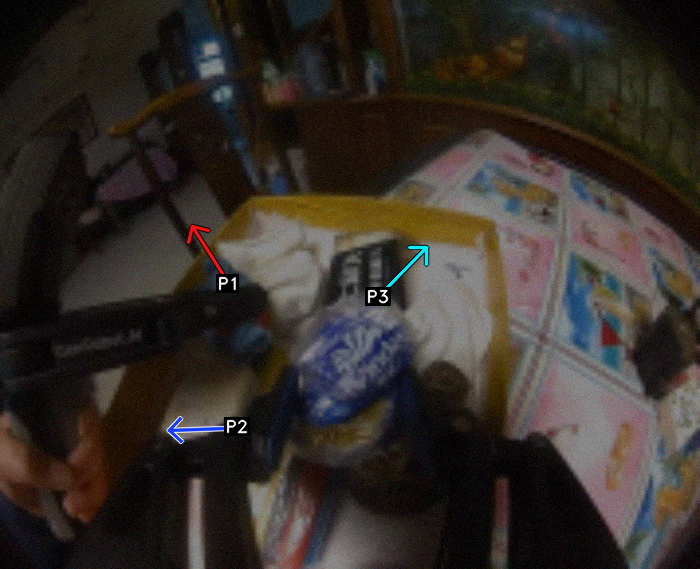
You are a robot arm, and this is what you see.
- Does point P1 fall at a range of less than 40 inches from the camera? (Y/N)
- N.
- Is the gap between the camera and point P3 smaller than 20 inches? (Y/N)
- Y.
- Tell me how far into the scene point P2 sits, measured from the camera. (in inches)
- ~4.7 inches.
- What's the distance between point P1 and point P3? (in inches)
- ~92.9 inches.
